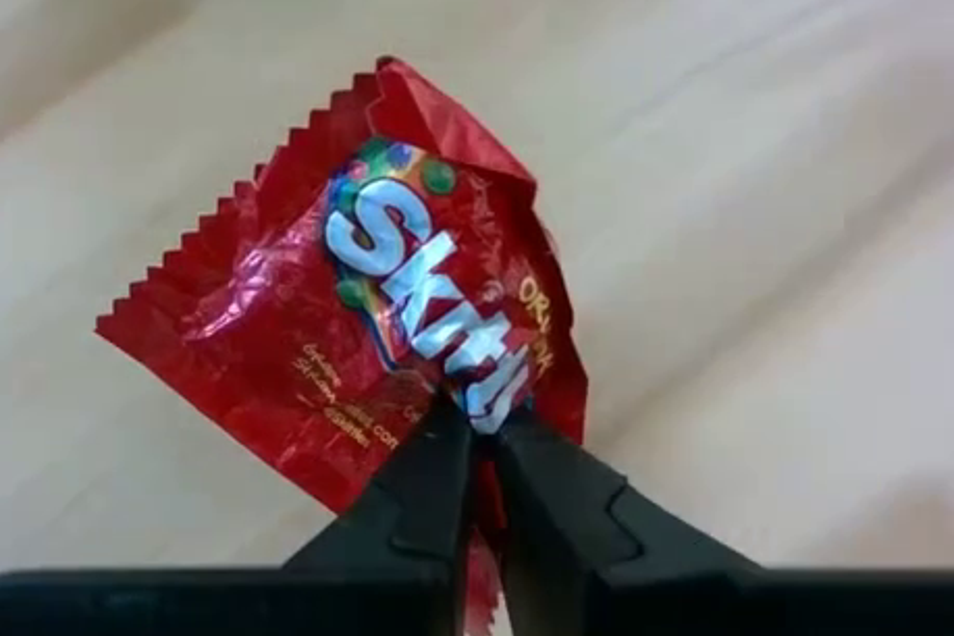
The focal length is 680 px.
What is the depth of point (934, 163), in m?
0.165
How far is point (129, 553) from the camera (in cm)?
15.8
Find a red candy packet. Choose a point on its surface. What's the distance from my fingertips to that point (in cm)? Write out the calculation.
Where the fingertips would meet: at (480, 427), depth ≈ 11.0 cm
Red candy packet: at (358, 292), depth ≈ 10.1 cm
Forward = object depth - fingertip depth = 10.1 - 11.0 = -0.9 cm
Right of the fingertips ≈ -1.9 cm
Down from the fingertips ≈ -2.2 cm
Straight-line distance = sqrt(forward^2 + right^2 + down^2) = sqrt((-0.9)^2 + (-1.9)^2 + (-2.2)^2) = 3.0 cm
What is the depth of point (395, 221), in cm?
9.9
